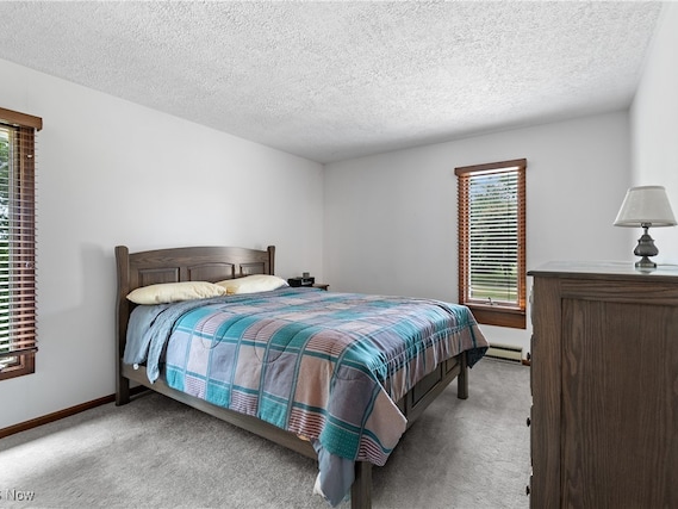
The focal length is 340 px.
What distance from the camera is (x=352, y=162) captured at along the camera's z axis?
5043mm

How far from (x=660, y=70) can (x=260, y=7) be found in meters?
2.35

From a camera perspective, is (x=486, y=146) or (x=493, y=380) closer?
(x=493, y=380)

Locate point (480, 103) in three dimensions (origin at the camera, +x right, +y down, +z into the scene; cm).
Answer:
(128, -136, 306)

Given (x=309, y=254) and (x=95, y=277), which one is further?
(x=309, y=254)

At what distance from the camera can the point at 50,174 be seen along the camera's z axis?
8.71 feet

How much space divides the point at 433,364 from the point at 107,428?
7.61 feet

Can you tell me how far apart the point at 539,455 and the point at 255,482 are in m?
1.48

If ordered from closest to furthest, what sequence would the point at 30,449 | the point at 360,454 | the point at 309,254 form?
the point at 360,454
the point at 30,449
the point at 309,254

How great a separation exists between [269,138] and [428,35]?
97.8 inches

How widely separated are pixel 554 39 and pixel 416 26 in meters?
0.90

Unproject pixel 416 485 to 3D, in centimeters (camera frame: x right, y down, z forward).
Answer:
(41, 122, 182)

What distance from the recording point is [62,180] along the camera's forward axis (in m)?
2.72

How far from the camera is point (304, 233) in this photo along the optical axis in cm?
505

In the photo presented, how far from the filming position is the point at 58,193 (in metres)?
2.70

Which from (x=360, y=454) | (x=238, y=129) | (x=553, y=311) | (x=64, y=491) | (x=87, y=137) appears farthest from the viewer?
(x=238, y=129)

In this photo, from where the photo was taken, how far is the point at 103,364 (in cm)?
294

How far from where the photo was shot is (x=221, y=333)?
84.8 inches

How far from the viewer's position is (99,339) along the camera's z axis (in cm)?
293

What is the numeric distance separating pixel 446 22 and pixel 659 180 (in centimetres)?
164

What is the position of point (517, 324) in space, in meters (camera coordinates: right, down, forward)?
(1.96, 0.77, 3.71)

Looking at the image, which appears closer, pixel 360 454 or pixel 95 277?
pixel 360 454

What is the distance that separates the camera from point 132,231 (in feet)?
10.3
